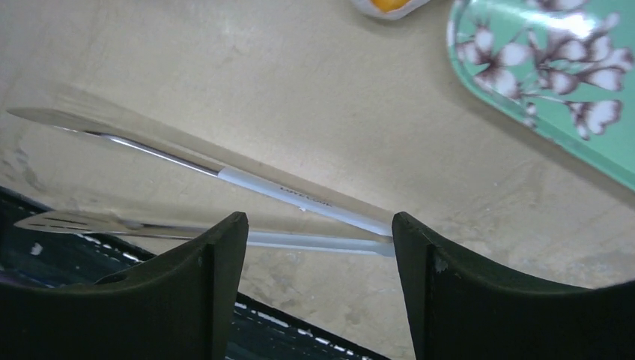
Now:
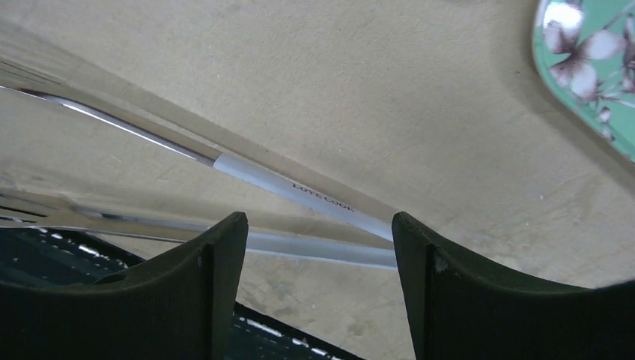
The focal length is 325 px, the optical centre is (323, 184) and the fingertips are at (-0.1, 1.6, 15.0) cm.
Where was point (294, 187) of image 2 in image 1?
[282, 190]
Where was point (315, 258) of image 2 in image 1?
[310, 252]
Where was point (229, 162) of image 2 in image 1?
[230, 173]
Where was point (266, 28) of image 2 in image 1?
[251, 72]
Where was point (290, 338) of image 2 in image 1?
[296, 329]
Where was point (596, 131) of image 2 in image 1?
[520, 122]
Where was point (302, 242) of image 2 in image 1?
[297, 239]
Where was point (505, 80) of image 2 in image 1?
[441, 90]
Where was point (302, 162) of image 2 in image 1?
[288, 171]
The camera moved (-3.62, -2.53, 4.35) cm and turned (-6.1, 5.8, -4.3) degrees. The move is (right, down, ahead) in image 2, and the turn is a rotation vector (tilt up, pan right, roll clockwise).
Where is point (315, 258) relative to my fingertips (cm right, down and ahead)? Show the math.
Same point in image 1: (310, 252)
Lens distortion: small
Corrected for the turn = (310, 252) rotated by (6.1, -5.8, 4.3) degrees = (274, 215)
Disparity in y = 215 − 258 = -43 px
Pixels from centre = 215 − 184 = 31 px
Depth = (focal length × move down − pixels from centre × move ahead) / disparity = (325 × (-2.53) − 31 × 4.35) / (-43) = (-822.25 − 134.85) / (-43) = -957.1 / (-43) = 22.3 cm
Right of the camera = (x − centre x) × depth / focal length = (315 − 323) × 22.3 / 325 = -0.5 cm
Down from the camera = (y − centre y) × depth / focal length = (258 − 184) × 22.3 / 325 = 5.1 cm
From the fingertips = (right, down, depth) − fingertips = (-0.5, 5.1, 22.3) − (-0.1, 1.6, 15.0) = (-0.4, 3.5, 7.3) cm
Between the fingers? no
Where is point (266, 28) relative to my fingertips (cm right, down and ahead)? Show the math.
Same point in image 1: (251, 72)
Lens distortion: small
Corrected for the turn = (251, 72) rotated by (6.1, -5.8, 4.3) degrees = (222, 21)
Disparity in x = 222 − 266 = -44 px
Pixels from centre = 222 − 323 = -101 px
Depth = (focal length × move right − pixels from centre × move ahead) / disparity = (325 × (-3.62) − (-101) × 4.35) / (-44) = (-1176.5 − (-439.35)) / (-44) = -737.15 / (-44) = 16.8 cm
Right of the camera = (x − centre x) × depth / focal length = (266 − 323) × 16.8 / 325 = -2.9 cm
Down from the camera = (y − centre y) × depth / focal length = (28 − 184) × 16.8 / 325 = -8.1 cm
From the fingertips = (right, down, depth) − fingertips = (-2.9, -8.1, 16.8) − (-0.1, 1.6, 15.0) = (-2.8, -9.7, 1.8) cm
Between the fingers? no
